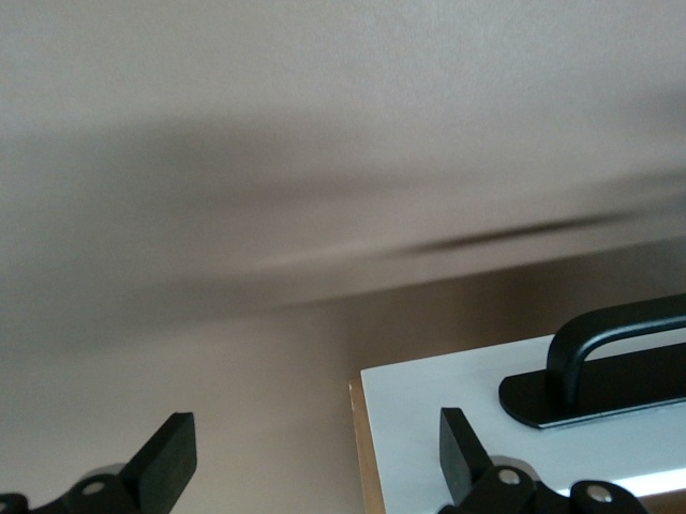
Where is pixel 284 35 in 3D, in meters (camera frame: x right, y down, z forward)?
(-0.035, -0.130, 0.237)

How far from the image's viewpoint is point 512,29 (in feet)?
0.811

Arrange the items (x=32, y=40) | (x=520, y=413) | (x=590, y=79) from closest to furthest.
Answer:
(x=520, y=413), (x=32, y=40), (x=590, y=79)

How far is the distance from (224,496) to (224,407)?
0.359 feet

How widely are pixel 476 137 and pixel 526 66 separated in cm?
5.1

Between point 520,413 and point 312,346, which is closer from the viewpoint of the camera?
point 520,413

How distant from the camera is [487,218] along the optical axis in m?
0.297

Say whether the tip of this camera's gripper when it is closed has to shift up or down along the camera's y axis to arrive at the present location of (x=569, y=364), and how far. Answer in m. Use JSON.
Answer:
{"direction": "up", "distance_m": 0.023}

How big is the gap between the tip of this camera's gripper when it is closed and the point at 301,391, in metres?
0.188

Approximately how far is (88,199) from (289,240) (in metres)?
0.131

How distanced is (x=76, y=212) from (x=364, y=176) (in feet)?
0.618

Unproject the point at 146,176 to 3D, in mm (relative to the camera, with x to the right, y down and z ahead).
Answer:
(-126, -54, 261)

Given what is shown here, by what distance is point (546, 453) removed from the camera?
0.153m

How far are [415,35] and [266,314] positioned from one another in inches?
8.31

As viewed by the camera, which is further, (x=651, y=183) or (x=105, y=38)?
(x=651, y=183)

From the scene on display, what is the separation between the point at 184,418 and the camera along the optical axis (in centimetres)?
14.3

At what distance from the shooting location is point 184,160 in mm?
260

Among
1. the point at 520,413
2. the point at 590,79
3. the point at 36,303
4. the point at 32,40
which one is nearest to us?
the point at 520,413

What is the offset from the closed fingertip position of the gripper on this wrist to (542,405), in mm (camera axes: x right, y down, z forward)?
(89, -4, 2)

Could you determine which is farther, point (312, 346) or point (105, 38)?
point (312, 346)

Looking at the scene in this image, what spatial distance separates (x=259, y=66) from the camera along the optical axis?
242 millimetres

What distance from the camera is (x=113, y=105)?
24.3 centimetres

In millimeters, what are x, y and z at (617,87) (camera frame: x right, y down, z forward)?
(177, -114, 268)

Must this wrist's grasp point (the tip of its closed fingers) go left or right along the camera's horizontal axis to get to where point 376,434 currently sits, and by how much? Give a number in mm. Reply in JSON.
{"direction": "right", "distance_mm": 23}

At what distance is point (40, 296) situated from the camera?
0.941 ft

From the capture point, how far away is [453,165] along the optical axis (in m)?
0.278

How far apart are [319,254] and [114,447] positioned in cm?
24.7
